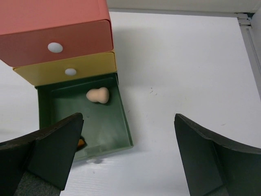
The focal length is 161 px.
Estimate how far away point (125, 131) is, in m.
0.387
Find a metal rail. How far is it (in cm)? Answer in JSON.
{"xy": [252, 49], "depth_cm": 50.2}
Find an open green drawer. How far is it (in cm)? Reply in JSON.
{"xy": [124, 122], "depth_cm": 39.4}
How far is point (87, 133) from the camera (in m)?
0.383
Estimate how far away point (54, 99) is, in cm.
41.4
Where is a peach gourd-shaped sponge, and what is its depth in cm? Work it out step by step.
Location: (97, 96)
Edges: (86, 95), (109, 95)
Size in pixels = 109 − 86 = 23 px
Real size ≈ 5.8 cm
Depth = focal length × real size ÷ size in pixels = 161 × 5.8 ÷ 23 = 40.6 cm
